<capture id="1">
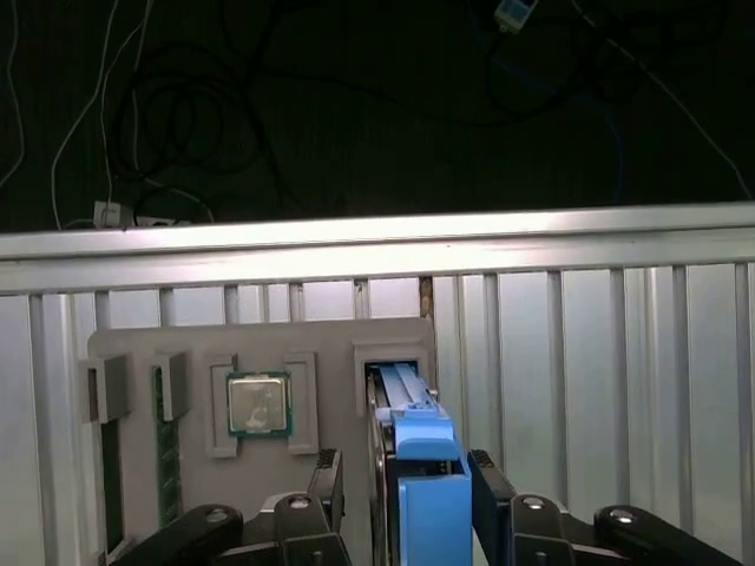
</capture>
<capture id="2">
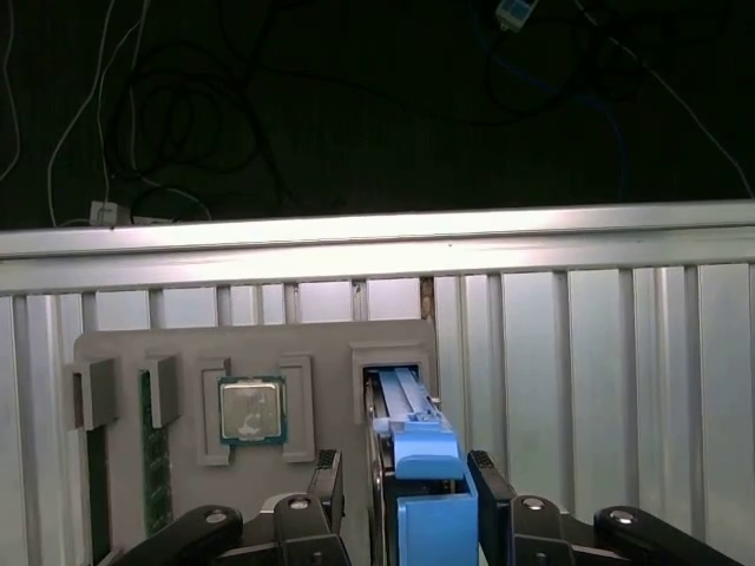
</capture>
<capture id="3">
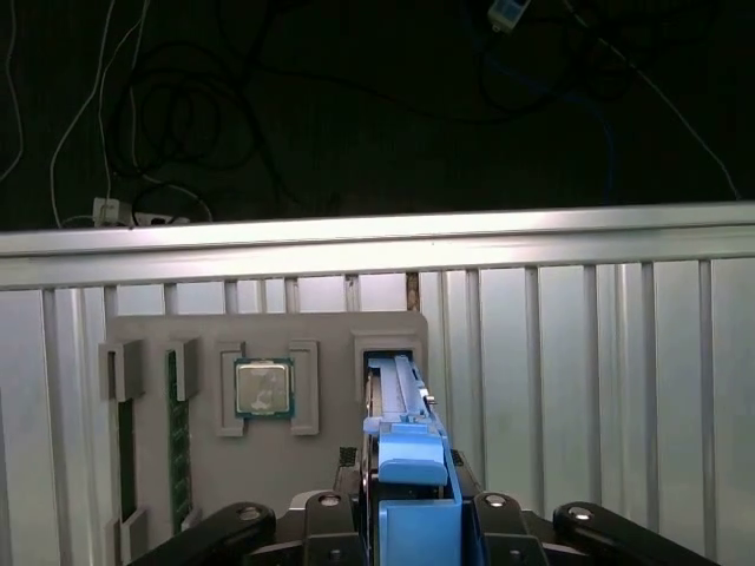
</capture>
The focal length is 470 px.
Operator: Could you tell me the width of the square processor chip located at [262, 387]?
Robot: I'd estimate 0.036 m.
